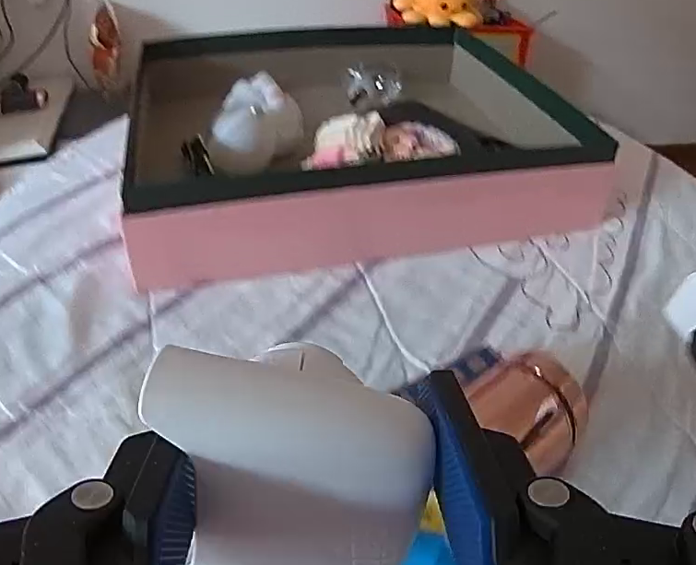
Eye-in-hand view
i need the depth for the point at <295, 217>

27.0 centimetres

At what distance from the camera does the point at <39, 99> appear?

104.0 centimetres

How far back from the lens is the point at <289, 16>?

127.5 centimetres

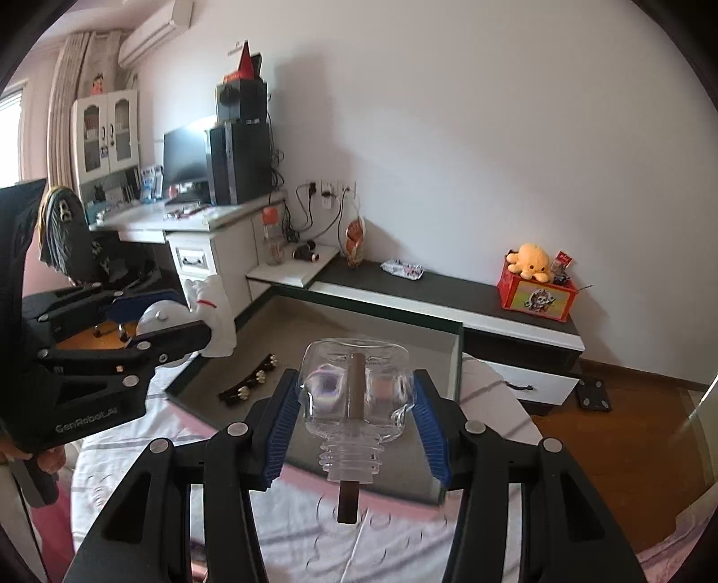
i need the depth for the point at <464, 167>

97.9 centimetres

At what distance from the camera does the point at <353, 69> appear?

87.7 centimetres

How far back from the lens is the point at <281, 83>?

98.7 centimetres

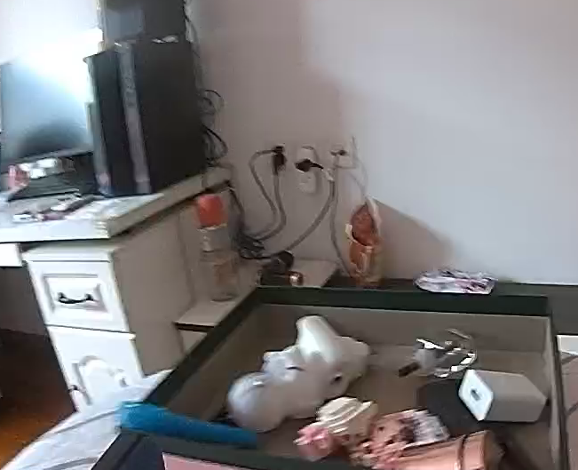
i need the depth for the point at <193, 220>

136.4 centimetres

At what distance from the camera does the point at <14, 444> appear?

156.0 centimetres

How far back from the lens is the point at <114, 15>?

124.5 centimetres

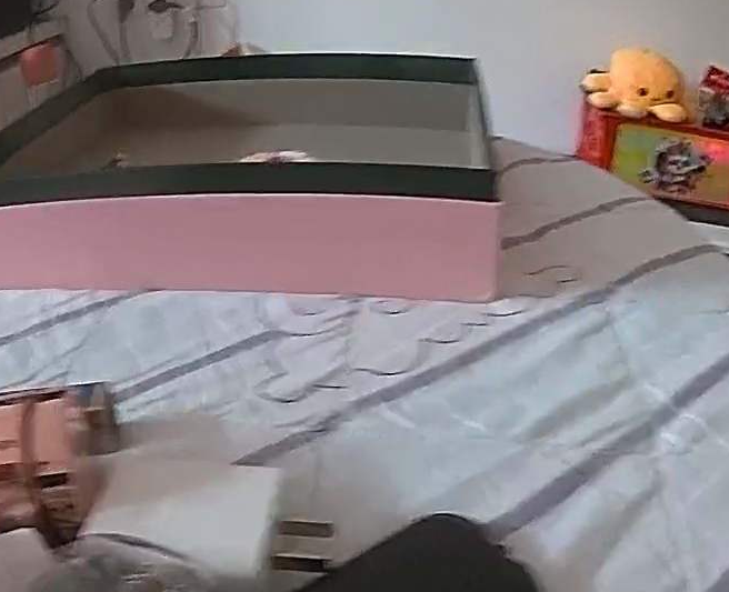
i need the depth for the point at <286, 249>

28.5 centimetres

At what distance from the camera does the point at <577, 569> appear?

16.7 centimetres

How far back from the lens is the point at <98, 493>?

17.0 centimetres

